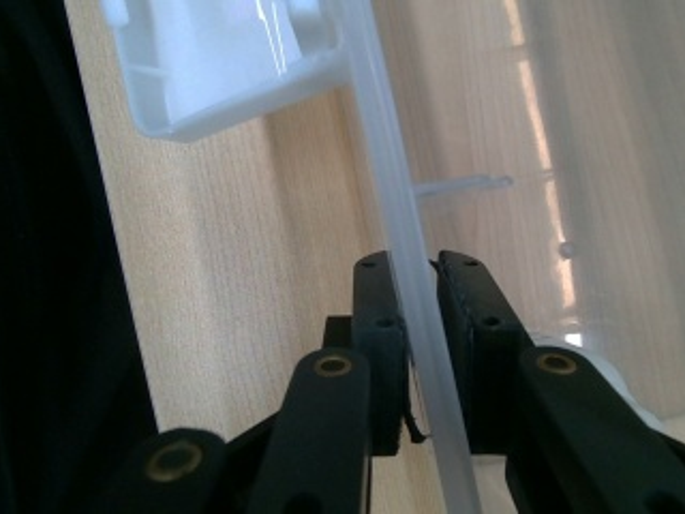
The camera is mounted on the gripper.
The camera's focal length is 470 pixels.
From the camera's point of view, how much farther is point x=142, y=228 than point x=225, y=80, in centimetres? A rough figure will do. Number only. 7
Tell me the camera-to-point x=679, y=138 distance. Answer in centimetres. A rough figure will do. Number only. 17
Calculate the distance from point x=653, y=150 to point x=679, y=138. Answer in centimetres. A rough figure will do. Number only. 1
